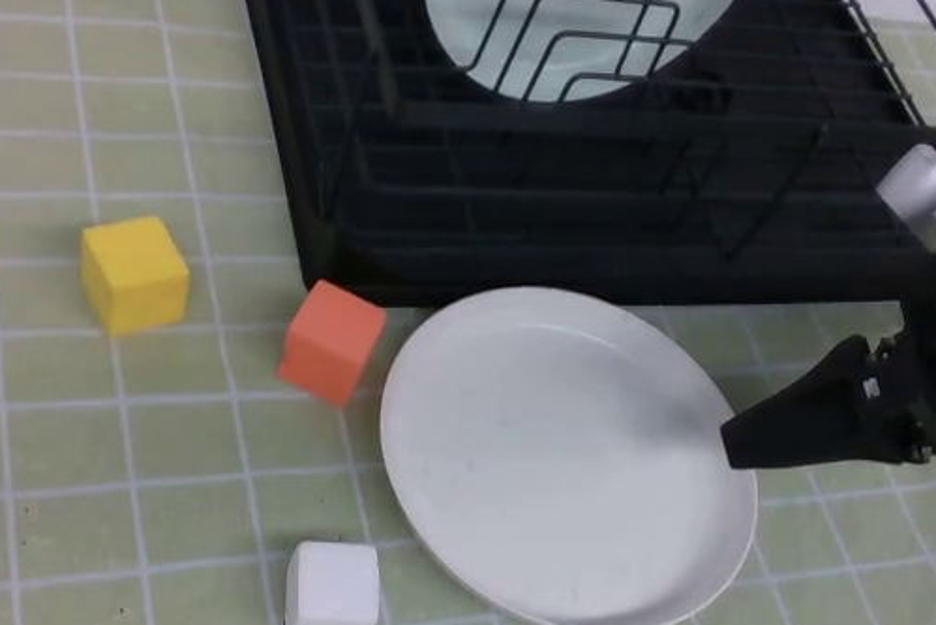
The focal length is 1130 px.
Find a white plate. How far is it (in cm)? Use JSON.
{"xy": [559, 470], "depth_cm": 57.2}
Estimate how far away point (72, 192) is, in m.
0.59
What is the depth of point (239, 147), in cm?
64.0
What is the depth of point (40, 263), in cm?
56.0
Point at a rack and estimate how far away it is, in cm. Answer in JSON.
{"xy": [721, 169], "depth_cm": 70.8}
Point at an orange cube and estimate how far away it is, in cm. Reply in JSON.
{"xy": [334, 331], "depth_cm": 53.0}
